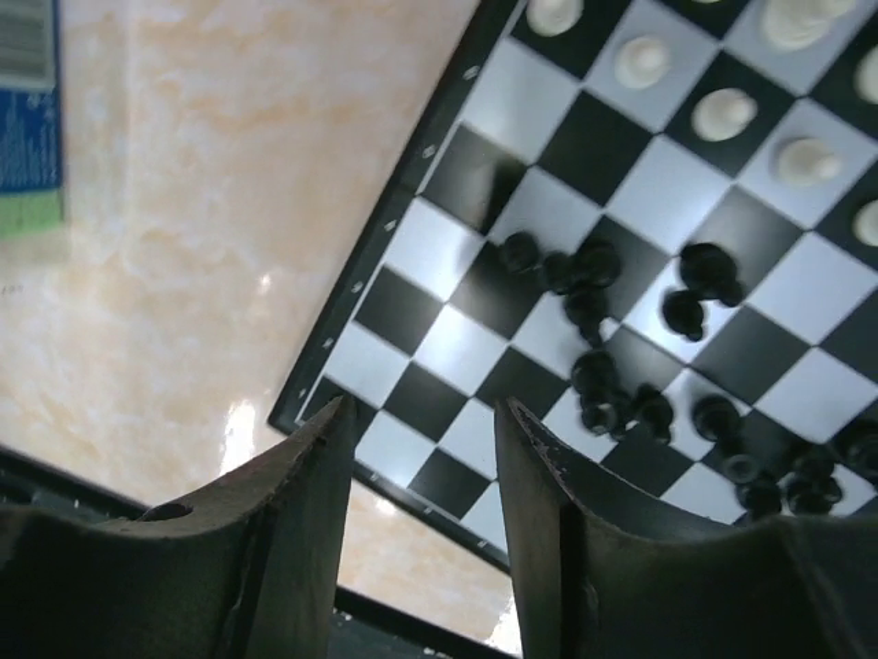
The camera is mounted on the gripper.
Query: For a person standing where the camera is and facing the same way, which hand, right or left, is nearer to the small cream pawn near (805, 164)? Return JSON.
Result: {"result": "right"}
Query: Suppose you stand behind the camera facing the same way. Which shoulder, right or left, is the white pawn near (723, 113) farther from? Return JSON.
Result: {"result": "left"}
